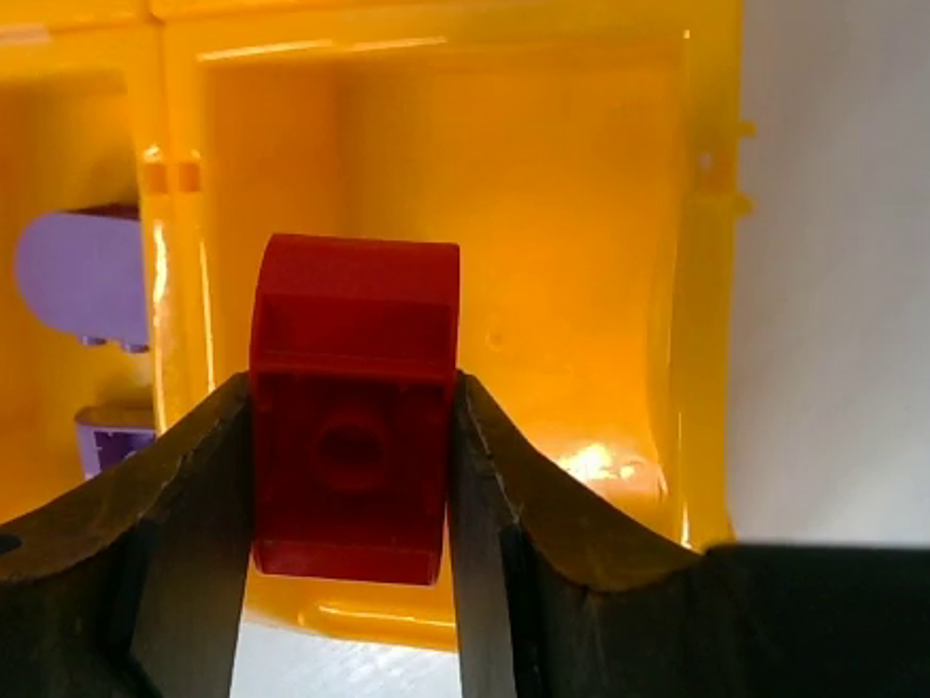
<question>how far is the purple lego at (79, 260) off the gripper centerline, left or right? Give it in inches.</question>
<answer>It's 3.5 in to the left.</answer>
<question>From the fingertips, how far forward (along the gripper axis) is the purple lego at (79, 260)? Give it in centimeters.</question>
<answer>Roughly 8.7 cm ahead of the tips.</answer>
